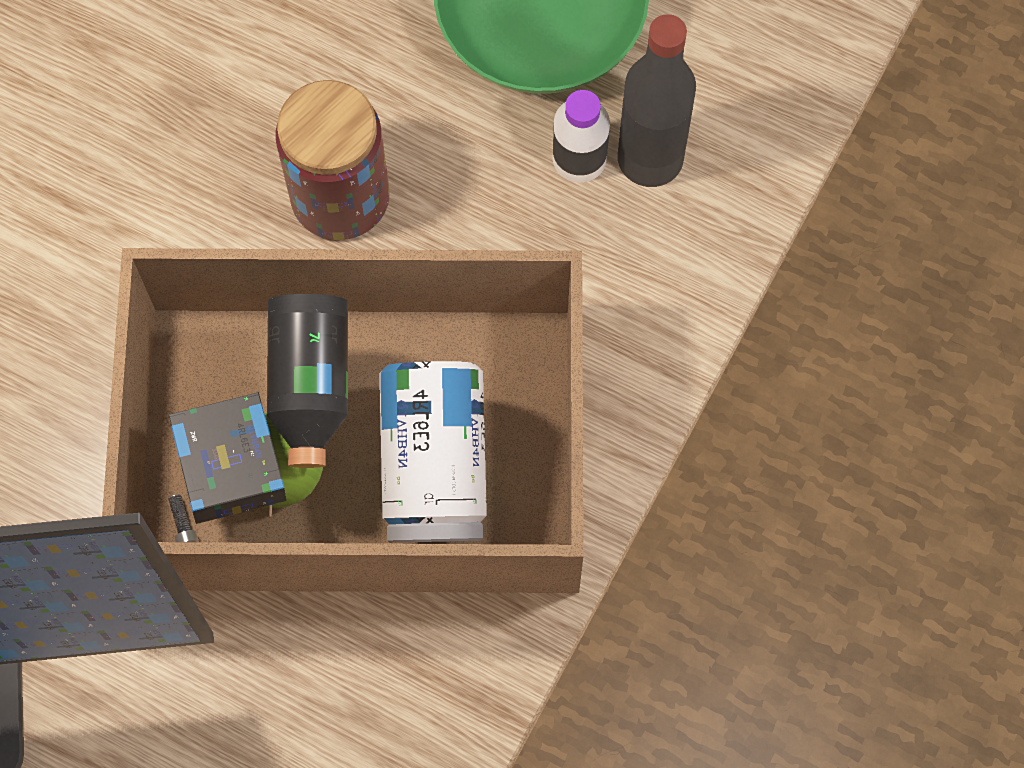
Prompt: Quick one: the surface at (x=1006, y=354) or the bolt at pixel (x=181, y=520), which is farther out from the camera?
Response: The surface at (x=1006, y=354).

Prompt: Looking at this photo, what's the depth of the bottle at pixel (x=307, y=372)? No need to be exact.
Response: About 1.7 metres.

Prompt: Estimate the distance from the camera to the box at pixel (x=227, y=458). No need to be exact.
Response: About 1.7 metres.

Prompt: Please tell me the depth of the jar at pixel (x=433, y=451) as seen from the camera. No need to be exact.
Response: About 1.7 metres.

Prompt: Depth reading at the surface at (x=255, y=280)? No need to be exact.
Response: About 1.8 metres.

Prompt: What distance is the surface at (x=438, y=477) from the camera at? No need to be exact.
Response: About 1.7 metres.

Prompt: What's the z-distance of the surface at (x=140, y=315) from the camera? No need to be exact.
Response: About 1.8 metres.

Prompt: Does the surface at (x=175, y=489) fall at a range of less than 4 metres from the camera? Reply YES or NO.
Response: YES.

